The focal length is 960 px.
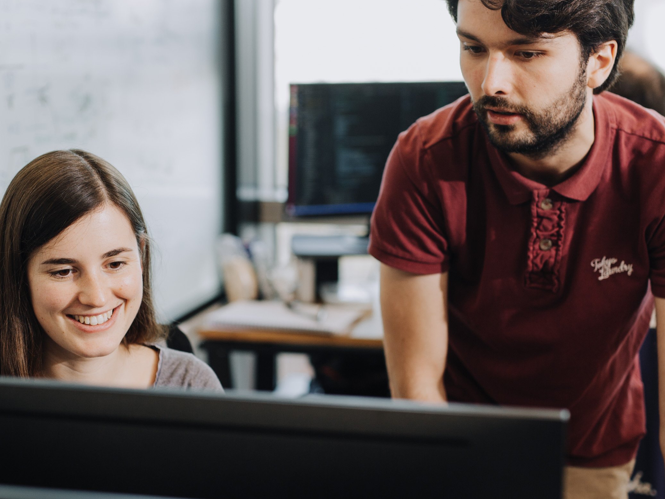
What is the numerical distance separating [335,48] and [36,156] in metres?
1.71

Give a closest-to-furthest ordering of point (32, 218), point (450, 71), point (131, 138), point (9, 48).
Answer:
point (32, 218)
point (9, 48)
point (131, 138)
point (450, 71)

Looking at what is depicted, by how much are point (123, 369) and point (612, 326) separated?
762mm

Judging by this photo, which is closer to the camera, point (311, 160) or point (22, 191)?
point (22, 191)

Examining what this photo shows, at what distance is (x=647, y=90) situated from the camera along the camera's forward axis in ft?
7.41

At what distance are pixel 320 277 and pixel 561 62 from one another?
165 centimetres

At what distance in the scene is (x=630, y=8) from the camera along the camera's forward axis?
1.48 m

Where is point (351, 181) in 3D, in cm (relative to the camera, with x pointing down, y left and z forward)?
(-21, -6, 299)

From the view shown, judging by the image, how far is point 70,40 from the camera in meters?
2.43

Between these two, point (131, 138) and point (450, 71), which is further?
point (450, 71)

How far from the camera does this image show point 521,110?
1.36 m

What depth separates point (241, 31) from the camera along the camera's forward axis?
3.60m

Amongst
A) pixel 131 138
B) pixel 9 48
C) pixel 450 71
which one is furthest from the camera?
pixel 450 71

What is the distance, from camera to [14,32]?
7.16 ft

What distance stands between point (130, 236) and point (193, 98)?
1.86 meters

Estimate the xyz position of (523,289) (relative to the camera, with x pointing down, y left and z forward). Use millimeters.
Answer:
(62, -294, 1483)

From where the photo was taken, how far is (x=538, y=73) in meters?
1.36

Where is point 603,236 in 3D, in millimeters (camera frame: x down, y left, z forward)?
(-20, -407, 1450)

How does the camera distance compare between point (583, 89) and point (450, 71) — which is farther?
point (450, 71)

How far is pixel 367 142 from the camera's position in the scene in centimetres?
297

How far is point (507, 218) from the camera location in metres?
1.47

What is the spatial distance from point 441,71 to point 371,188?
71 centimetres

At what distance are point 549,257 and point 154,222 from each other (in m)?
1.69
